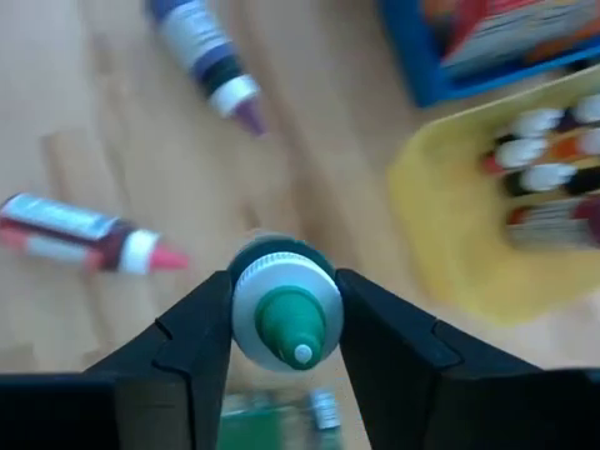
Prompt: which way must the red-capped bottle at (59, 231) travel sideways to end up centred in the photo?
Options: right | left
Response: right

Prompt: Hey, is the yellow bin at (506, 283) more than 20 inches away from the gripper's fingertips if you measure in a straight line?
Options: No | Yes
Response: No

